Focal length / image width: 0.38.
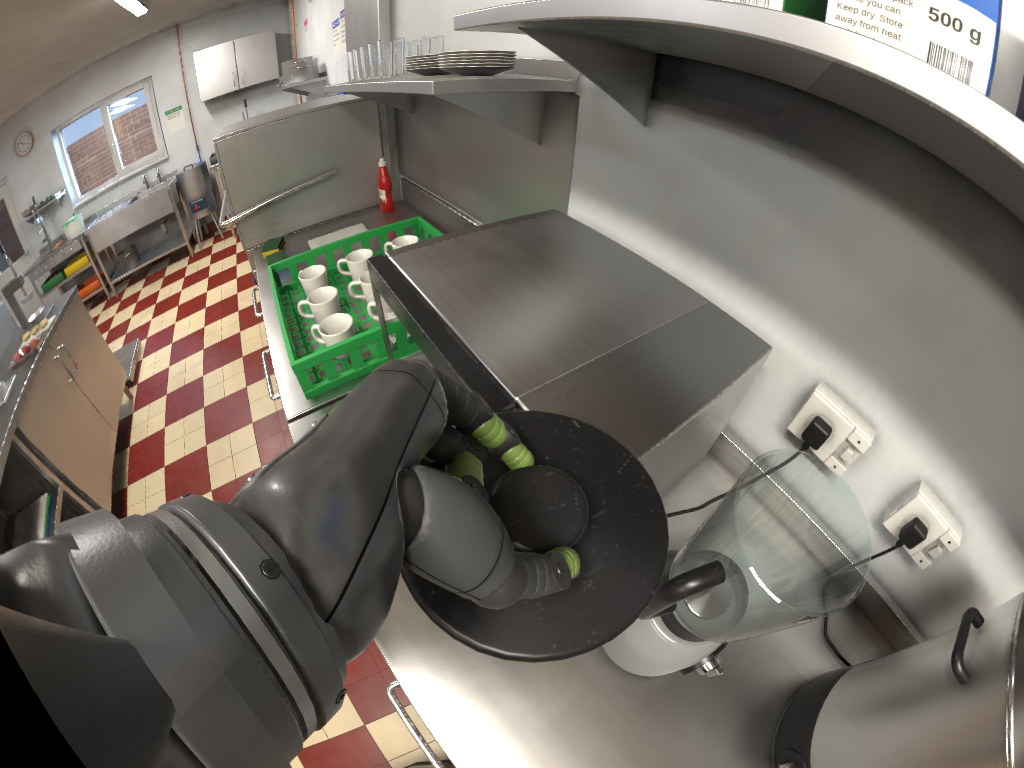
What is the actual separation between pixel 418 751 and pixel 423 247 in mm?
1469

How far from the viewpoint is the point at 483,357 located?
1.371ft

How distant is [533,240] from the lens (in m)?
0.62

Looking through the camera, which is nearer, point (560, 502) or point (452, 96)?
point (560, 502)

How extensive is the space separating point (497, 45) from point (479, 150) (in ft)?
1.01

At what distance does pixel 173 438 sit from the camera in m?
1.64

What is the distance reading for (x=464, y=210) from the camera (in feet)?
3.80

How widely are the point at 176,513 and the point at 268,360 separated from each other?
2500mm

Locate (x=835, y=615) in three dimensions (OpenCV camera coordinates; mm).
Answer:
(567, 406, 436)

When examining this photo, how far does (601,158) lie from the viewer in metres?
0.64

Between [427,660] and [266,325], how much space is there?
0.90 m

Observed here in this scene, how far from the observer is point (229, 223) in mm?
1100

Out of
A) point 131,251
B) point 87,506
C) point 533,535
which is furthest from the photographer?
point 131,251

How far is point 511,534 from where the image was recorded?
17.2 cm

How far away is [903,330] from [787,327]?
0.608ft

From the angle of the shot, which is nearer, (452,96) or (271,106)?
(452,96)

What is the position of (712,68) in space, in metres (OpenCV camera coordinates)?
(0.286, -0.449, 0.380)

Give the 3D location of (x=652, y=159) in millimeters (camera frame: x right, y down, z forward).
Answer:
(235, -375, 554)

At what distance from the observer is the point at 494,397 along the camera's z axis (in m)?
0.38

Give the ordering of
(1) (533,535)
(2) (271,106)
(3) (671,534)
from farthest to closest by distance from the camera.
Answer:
(2) (271,106) > (3) (671,534) > (1) (533,535)

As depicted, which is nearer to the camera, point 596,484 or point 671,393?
point 596,484

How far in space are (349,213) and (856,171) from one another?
5.390 ft

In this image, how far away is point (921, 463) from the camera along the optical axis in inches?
12.95
